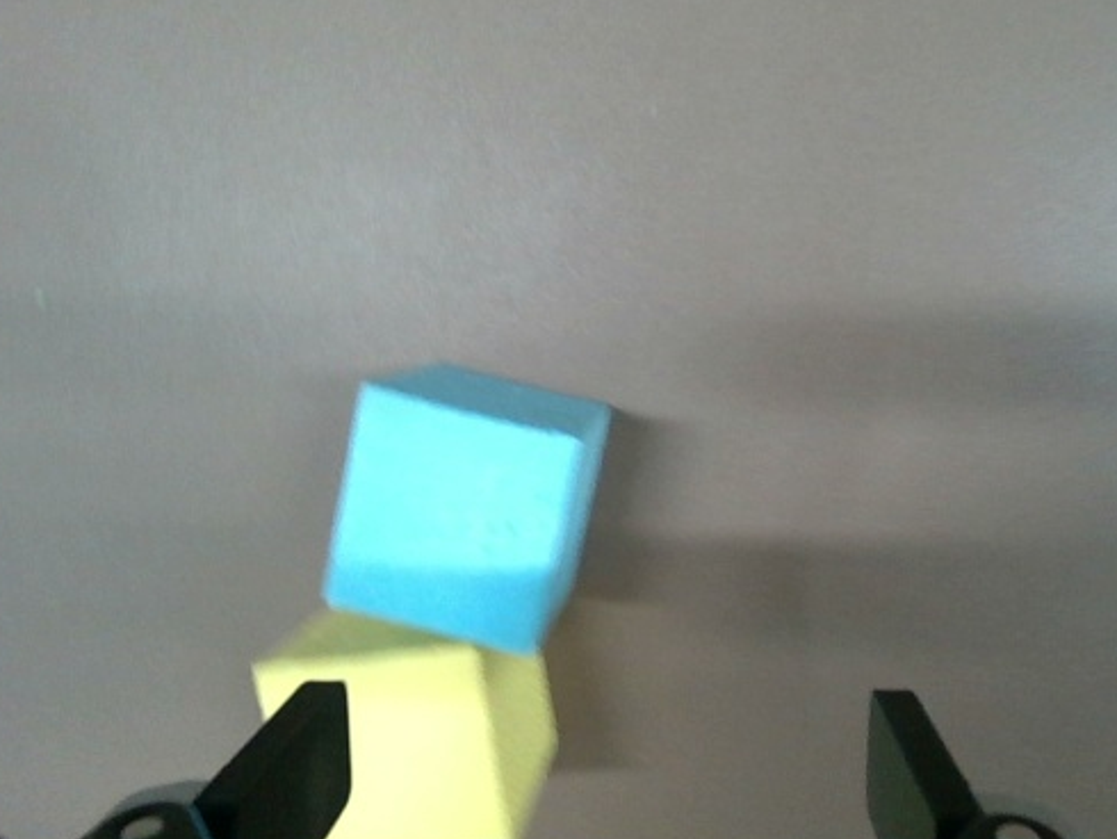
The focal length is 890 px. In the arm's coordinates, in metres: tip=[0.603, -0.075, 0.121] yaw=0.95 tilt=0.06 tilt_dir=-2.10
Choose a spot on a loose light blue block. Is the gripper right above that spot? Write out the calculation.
Loose light blue block: at (463, 509)
Where the gripper would land: (656, 556)
Error right in the image ≈ -0.046 m
Error up in the image ≈ 0.028 m
Image right, in the arm's axes = (cos(yaw), sin(yaw)) = (cos(0.95), sin(0.95)) = (0.582, 0.813)
Image up, in the arm's axes = (-sin(yaw), cos(yaw)) = (-0.813, 0.582)
Move = error right · image right + error up · image up = -0.046 · (0.582, 0.813) + 0.028 · (-0.813, 0.582) = (-0.050, -0.021) m
Target = tip + move = (0.603, -0.075) + (-0.050, -0.021) = (0.553, -0.096) m
Length of the move = √((-0.050)² + (-0.021)²) = 0.054 m
Lined up (within 0.02 m)? 0.054 ≥ 0.02, so no
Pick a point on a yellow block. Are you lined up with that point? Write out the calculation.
Yellow block: at (420, 737)
Where the gripper would land: (656, 556)
Error right in the image ≈ -0.061 m
Error up in the image ≈ -0.035 m
Image right, in the arm's axes = (cos(yaw), sin(yaw)) = (cos(0.95), sin(0.95)) = (0.582, 0.813)
Image up, in the arm's axes = (-sin(yaw), cos(yaw)) = (-0.813, 0.582)
Move = error right · image right + error up · image up = -0.061 · (0.582, 0.813) + (-0.035) · (-0.813, 0.582) = (-0.007, -0.070) m
Target = tip + move = (0.603, -0.075) + (-0.007, -0.070) = (0.596, -0.145) m
Length of the move = √((-0.007)² + (-0.070)²) = 0.070 m
Lined up (within 0.02 m)? 0.070 ≥ 0.02, so no
